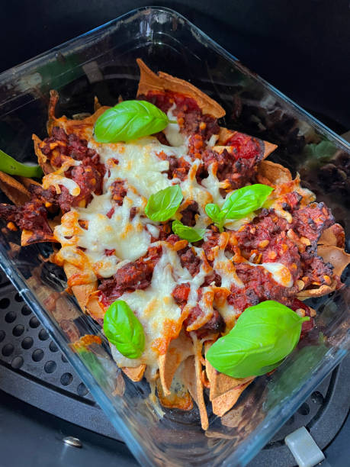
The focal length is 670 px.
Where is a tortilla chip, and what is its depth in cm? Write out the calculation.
Position in the image: (196, 380)
Endpoints: (191, 334), (203, 429)
Size in the image = sqrt((203 - 191)**2 + (429 - 334)**2) = 96 px
Physical size ~ 5.1 cm
Distance = focal length * physical size / size in the image = 670 * 5.1 / 96 = 35.6 cm
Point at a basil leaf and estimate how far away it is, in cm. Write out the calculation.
Position in the image: (257, 340)
Endpoints: (216, 368), (297, 314)
Size in the image = sqrt((297 - 216)**2 + (368 - 314)**2) = 97 px
Physical size ~ 4.8 cm
Distance = focal length * physical size / size in the image = 670 * 4.8 / 97 = 33.2 cm
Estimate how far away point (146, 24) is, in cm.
42.4
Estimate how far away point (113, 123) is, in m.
0.383
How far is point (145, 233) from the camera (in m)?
0.372
